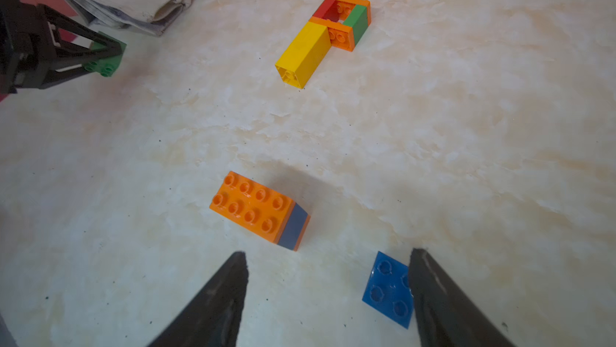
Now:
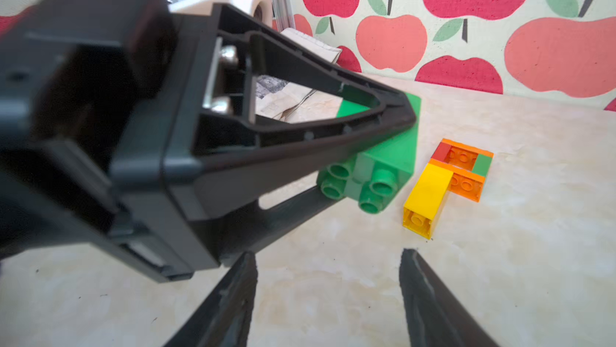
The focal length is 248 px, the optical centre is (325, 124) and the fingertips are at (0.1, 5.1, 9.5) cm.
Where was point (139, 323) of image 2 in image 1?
[81, 180]
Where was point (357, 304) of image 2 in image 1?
[237, 143]
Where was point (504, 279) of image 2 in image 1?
[349, 108]
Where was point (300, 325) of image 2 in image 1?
[194, 162]
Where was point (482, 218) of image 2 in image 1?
[350, 64]
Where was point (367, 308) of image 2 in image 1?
[244, 144]
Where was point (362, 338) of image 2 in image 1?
[237, 162]
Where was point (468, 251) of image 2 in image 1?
[330, 92]
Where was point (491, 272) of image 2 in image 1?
[341, 105]
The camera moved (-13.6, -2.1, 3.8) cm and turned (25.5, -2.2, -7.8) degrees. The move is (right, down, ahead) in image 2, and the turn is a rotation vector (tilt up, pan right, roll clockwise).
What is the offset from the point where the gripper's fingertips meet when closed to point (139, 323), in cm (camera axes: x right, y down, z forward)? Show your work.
Same point in image 1: (81, 180)
Lens distortion: small
Without the rotation = (81, 180) rotated by (-25.5, 2.2, 7.8) degrees = (41, 270)
Shift in x = 41 − 139 = -98 px
Pixels from centre = 41 − 325 = -284 px
Depth = (focal length × move right − pixels from centre × move ahead) ÷ shift = (248 × (-13.6) − (-284) × 3.8) ÷ (-98) = (-3372.8 − (-1079.2)) ÷ (-98) = -2293.6 ÷ (-98) = 23.4 cm
Right of the camera ≈ -17.6 cm
Down from the camera ≈ 17.6 cm
From the fingertips = (right, down, depth) − fingertips = (-17.6, 17.6, 23.4) − (0.1, 5.1, 9.5) = (-17.7, 12.5, 13.9) cm
Would the fingertips close on that exact spot? no
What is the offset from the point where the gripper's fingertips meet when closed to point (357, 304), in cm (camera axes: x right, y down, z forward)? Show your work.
Same point in image 1: (237, 143)
Lens distortion: small
Without the rotation = (237, 143) rotated by (-25.5, 2.2, 7.8) degrees = (226, 251)
Shift in x = 226 − 357 = -131 px
Pixels from centre = 226 − 325 = -99 px
Depth = (focal length × move right − pixels from centre × move ahead) ÷ shift = (248 × (-13.6) − (-99) × 3.8) ÷ (-131) = (-3372.8 − (-376.2)) ÷ (-131) = -2996.6 ÷ (-131) = 22.9 cm
Right of the camera ≈ 2.9 cm
Down from the camera ≈ 15.5 cm
From the fingertips = (right, down, depth) − fingertips = (2.9, 15.5, 22.9) − (0.1, 5.1, 9.5) = (2.8, 10.4, 13.4) cm
Would the fingertips close on that exact spot? no
